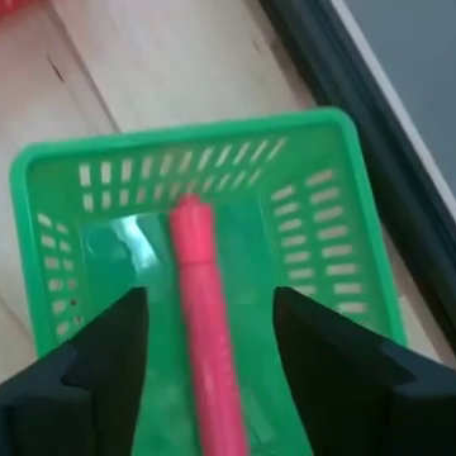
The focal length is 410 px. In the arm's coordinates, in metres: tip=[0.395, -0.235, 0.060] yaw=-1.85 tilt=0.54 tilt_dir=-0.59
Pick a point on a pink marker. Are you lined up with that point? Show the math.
Pink marker: pixel (218, 413)
Going straight down, the gripper lands at: (167, 297)
Offset right in the image: about 0.018 m
Offset up in the image: about -0.045 m
Image right, in the arm's axes = (cos(yaw), sin(yaw)) = (cos(-1.85), sin(-1.85)) = (-0.276, -0.961)
Image up, in the arm's axes = (-sin(yaw), cos(yaw)) = (0.961, -0.276)
Move = offset right * image right + offset up * image up = 0.018 * (-0.276, -0.961) + (-0.045) * (0.961, -0.276) = (-0.048, -0.005) m
New position = tip + move = (0.395, -0.235) + (-0.048, -0.005) = (0.347, -0.240) m
Length of the move = sqrt((-0.048)^2 + (-0.005)^2) = 0.048 m
Lined up (within 0.02 m)? 0.048 >= 0.02, so no
